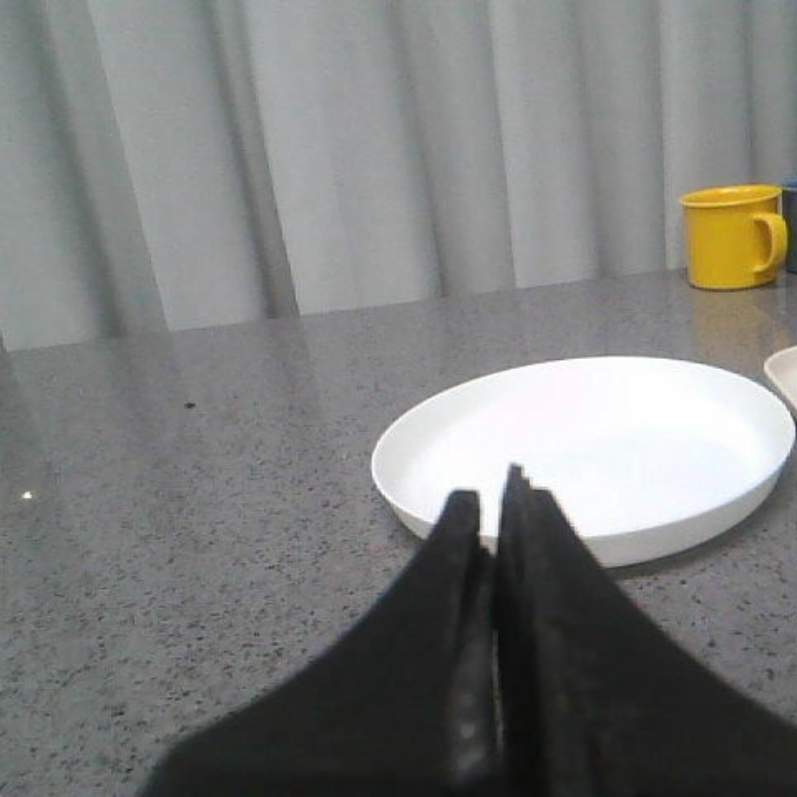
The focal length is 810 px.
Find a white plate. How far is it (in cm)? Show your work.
Location: (656, 452)
Endpoints: (372, 461), (782, 461)
Size in the image = 782 - 372 = 410 px
Actual size ≈ 17.3 cm
Depth = focal length × actual size / size in the image = 810 × 17.3 / 410 = 34.2 cm
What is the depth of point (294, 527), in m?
0.355
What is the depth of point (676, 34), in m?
0.651
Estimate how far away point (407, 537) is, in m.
0.333
